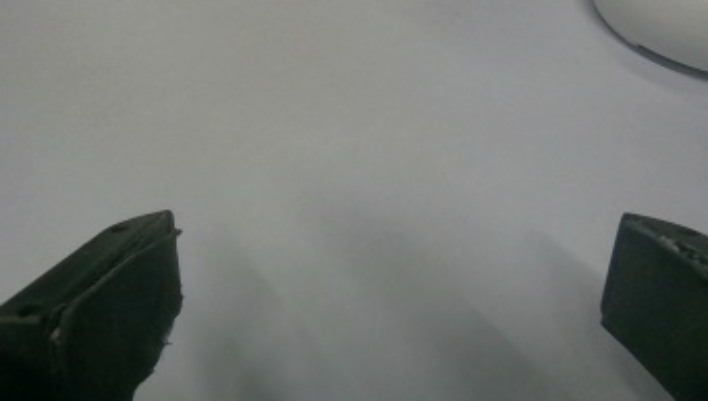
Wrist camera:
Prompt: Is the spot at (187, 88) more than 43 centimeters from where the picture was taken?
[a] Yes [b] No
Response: [b]

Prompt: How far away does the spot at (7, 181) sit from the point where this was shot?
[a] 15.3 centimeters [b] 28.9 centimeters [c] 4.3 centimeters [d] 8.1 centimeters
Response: [a]

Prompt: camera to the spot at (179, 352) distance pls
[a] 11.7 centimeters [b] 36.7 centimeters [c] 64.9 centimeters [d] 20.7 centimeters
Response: [a]

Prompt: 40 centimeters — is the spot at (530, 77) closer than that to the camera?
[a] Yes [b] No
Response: [a]

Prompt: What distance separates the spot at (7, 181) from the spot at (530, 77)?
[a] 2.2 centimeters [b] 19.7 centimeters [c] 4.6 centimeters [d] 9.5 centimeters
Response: [b]

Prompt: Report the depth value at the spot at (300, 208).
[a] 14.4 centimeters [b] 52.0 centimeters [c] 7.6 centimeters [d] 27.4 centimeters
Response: [a]

